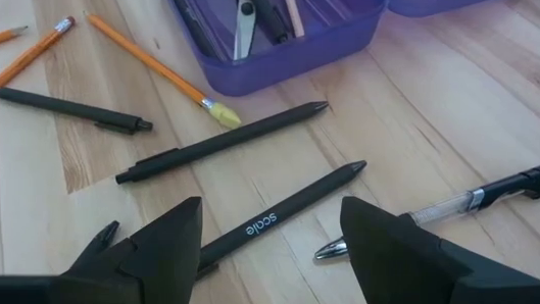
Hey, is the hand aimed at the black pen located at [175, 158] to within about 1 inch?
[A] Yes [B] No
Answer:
[B] No
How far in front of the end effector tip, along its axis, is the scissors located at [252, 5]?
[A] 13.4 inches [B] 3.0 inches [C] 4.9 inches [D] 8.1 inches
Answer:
[D] 8.1 inches
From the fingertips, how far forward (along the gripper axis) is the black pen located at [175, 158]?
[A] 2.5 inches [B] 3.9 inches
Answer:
[B] 3.9 inches
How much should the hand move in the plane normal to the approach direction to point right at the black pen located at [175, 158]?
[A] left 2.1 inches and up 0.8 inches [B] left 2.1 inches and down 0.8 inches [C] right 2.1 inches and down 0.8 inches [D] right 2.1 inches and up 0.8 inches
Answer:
[B] left 2.1 inches and down 0.8 inches
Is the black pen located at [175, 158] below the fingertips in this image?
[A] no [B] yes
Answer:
[A] no
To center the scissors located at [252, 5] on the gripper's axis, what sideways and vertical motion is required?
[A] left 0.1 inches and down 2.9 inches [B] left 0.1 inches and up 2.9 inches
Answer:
[B] left 0.1 inches and up 2.9 inches
